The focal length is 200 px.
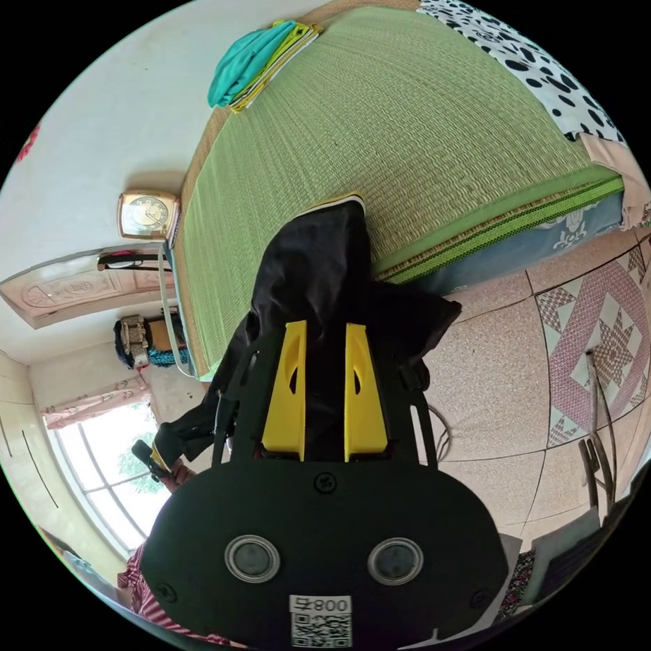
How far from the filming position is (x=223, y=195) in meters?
0.398

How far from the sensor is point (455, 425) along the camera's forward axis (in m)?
0.598

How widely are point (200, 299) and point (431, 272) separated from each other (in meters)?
0.691

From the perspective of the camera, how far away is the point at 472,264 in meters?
0.137

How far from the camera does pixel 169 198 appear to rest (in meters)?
0.659

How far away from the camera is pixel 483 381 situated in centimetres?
51.7

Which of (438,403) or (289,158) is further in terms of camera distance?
(438,403)

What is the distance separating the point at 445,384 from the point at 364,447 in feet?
2.356

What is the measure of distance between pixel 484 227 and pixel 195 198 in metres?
0.851

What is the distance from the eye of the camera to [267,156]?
271 mm

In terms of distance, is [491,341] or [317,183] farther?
[491,341]

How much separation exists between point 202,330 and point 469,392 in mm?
975

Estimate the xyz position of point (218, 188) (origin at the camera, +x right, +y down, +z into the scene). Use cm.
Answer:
(-29.1, -37.5, 41.7)

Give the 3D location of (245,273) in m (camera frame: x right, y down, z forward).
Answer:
(-0.155, -0.101, 0.357)

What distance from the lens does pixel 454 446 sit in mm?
605

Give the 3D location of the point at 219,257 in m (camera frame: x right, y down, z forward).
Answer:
(-0.266, -0.173, 0.441)

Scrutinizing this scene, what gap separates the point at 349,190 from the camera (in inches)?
7.30

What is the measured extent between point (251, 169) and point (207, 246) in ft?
0.940

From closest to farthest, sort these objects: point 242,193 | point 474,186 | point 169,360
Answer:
point 474,186 → point 242,193 → point 169,360

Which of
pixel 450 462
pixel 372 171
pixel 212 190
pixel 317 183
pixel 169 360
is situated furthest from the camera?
pixel 169 360

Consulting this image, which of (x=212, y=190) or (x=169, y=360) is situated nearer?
(x=212, y=190)

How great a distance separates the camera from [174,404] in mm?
2237

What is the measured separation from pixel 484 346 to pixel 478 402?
204 millimetres
